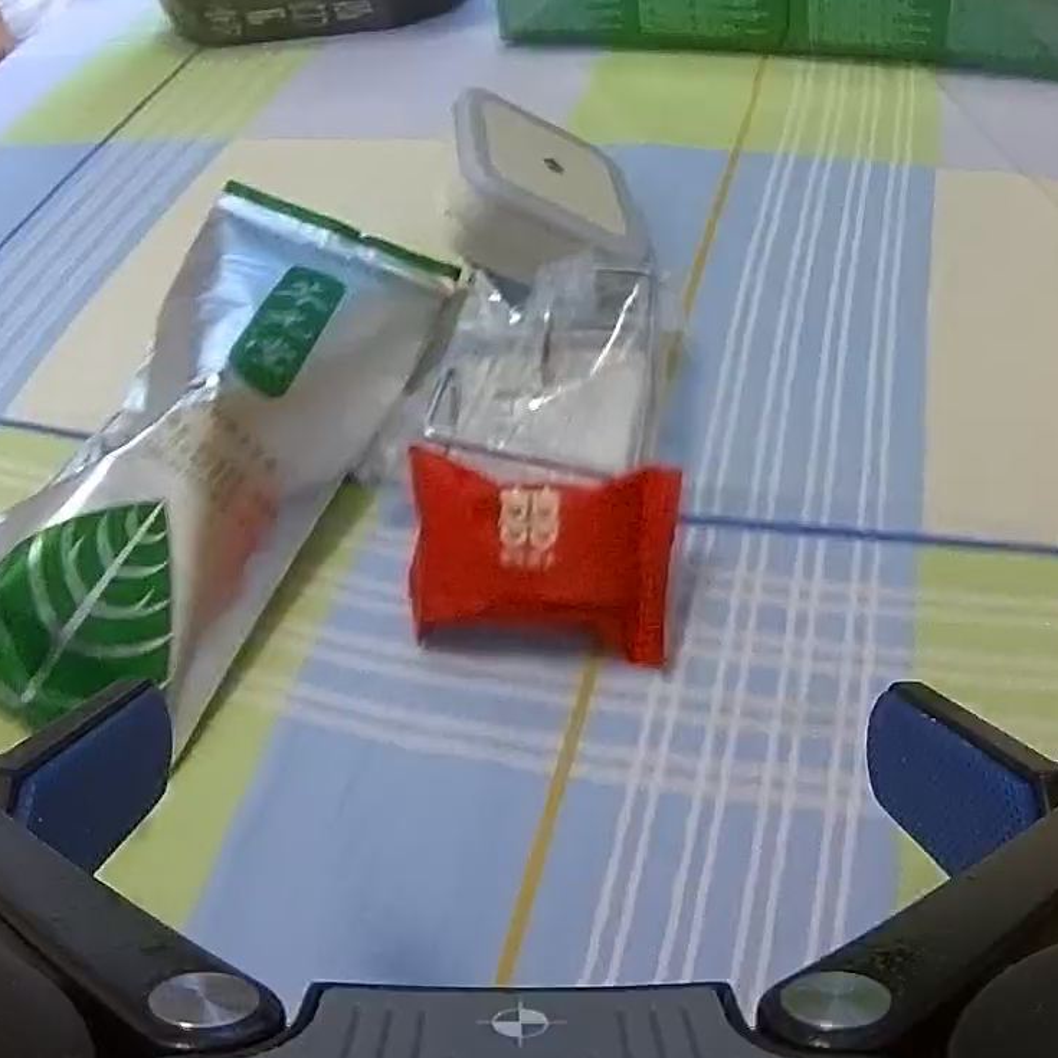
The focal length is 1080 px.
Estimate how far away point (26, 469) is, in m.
0.317
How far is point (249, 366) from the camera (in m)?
0.269
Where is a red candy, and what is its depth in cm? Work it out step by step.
Pixel: (580, 556)
Edges: (414, 547), (668, 567)
Apparent size = √((668 − 414)² + (567 − 547)²) = 255 px
Real size ≈ 5.8 cm
Depth = focal length × real size / apparent size = 1080 × 5.8 / 255 = 24.6 cm
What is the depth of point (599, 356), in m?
0.282
